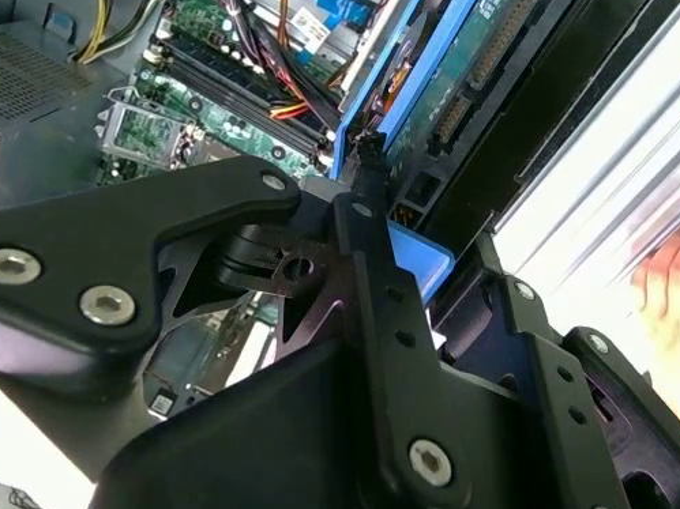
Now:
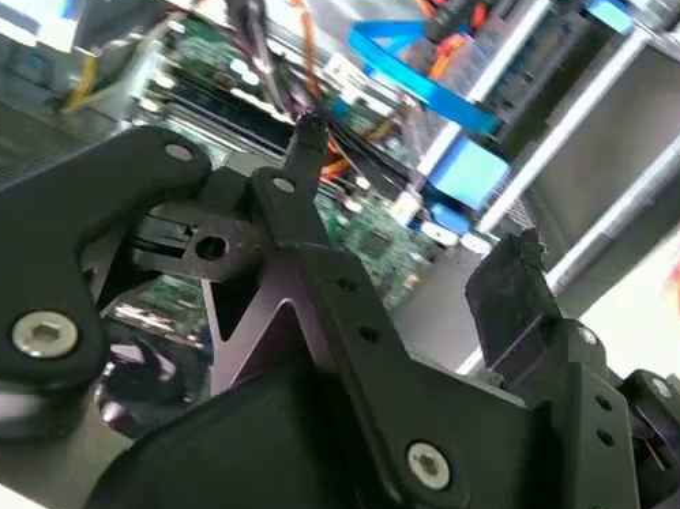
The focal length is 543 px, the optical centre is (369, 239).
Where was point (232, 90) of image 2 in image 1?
[222, 47]
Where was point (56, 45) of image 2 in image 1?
out of view
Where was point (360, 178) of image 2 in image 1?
[328, 131]
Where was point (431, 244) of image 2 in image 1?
hidden
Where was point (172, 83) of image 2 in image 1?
[168, 36]
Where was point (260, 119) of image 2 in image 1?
[244, 73]
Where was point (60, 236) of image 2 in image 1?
on the gripper
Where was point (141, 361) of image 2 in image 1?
hidden
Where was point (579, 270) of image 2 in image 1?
hidden
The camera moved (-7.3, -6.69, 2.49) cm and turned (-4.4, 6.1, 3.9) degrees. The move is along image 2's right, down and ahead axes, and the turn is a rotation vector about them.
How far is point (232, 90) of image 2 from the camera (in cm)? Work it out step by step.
Same point in image 1: (222, 47)
Lens distortion: small
With the camera's turn undone = (222, 47) rotated by (4.4, -6.1, -3.9) degrees = (137, 4)
Parallax in x = 137 - 232 = -95 px
Pixels from centre = 137 - 369 = -232 px
Depth = (focal length · move right - pixels from centre · move ahead) / parallax = (543 · (-7.3) - (-232) · 2.49) / (-95) = (-3963.9 - (-577.68)) / (-95) = -3386.22 / (-95) = 35.6 cm
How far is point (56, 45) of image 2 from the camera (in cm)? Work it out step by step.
Same point in image 1: out of view, so can't triangulate
Depth by eye ≈ 20.0 cm
